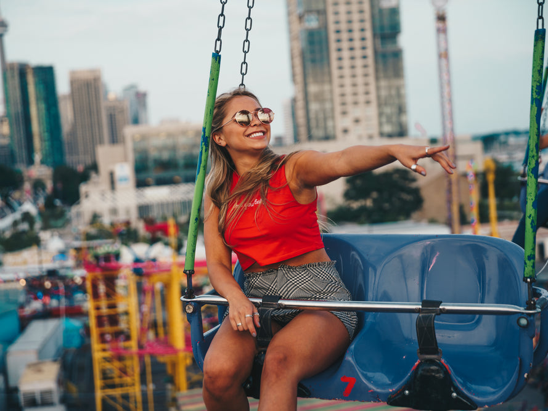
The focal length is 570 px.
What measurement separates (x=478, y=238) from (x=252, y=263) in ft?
3.57

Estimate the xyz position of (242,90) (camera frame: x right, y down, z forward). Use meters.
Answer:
(-0.15, -0.56, 2.80)

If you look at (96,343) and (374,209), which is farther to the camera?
(374,209)

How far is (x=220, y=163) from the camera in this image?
9.37 feet

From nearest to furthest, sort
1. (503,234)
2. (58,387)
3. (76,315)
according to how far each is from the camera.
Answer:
(58,387) → (76,315) → (503,234)

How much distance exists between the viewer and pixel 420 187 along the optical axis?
5883 cm

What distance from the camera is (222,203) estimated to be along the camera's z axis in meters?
2.72

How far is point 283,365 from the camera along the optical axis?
217cm

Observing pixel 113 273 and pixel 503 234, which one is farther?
pixel 503 234

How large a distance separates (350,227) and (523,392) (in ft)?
121

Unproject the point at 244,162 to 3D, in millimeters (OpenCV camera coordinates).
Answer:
(-143, -206, 2776)

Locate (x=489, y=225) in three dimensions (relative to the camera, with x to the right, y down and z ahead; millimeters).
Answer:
(16458, 1504, 43965)

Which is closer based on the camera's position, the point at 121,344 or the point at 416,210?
the point at 121,344

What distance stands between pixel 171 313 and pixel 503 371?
51.7ft

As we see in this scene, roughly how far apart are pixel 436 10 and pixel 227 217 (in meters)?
32.5

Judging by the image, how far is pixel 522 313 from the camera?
6.91 ft

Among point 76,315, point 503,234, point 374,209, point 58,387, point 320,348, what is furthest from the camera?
point 374,209

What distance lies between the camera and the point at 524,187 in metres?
3.64

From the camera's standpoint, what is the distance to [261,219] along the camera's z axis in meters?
2.54

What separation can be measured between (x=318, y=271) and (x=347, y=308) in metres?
0.41

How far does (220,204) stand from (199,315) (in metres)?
0.53

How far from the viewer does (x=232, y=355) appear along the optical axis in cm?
229

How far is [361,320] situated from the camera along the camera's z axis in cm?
283
